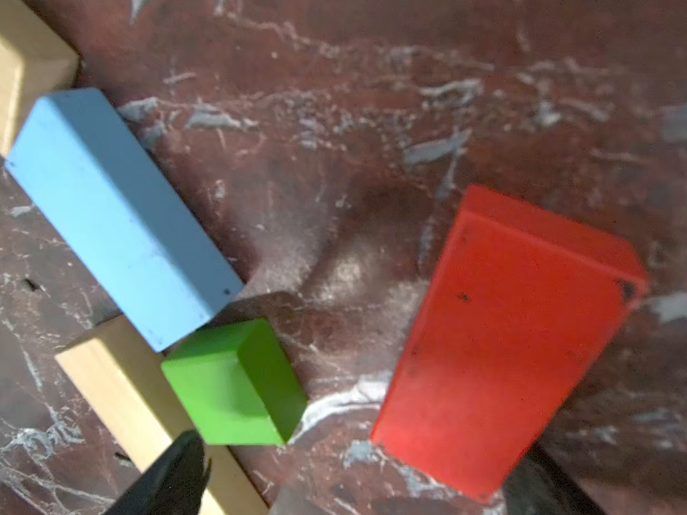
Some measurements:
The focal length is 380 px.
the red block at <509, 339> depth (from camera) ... 68 millimetres
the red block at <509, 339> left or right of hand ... right
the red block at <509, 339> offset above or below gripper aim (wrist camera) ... 41 millimetres up
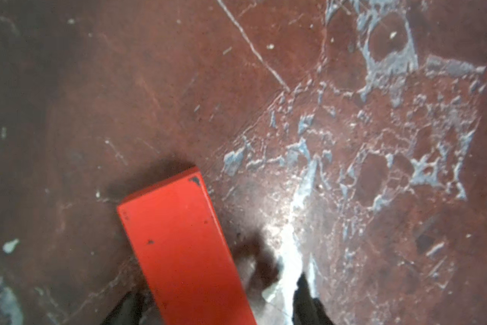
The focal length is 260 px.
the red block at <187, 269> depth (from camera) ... 85 millimetres
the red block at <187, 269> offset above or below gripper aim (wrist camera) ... 18 millimetres up
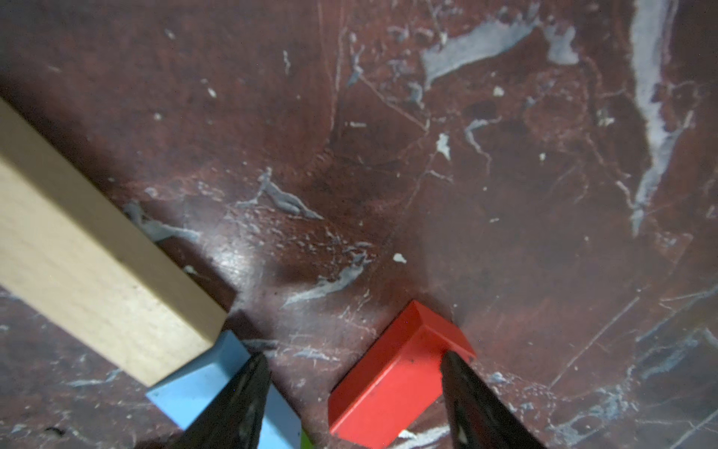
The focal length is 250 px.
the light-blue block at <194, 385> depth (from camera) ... 87 millimetres
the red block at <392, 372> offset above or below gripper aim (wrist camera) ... 4 millimetres down
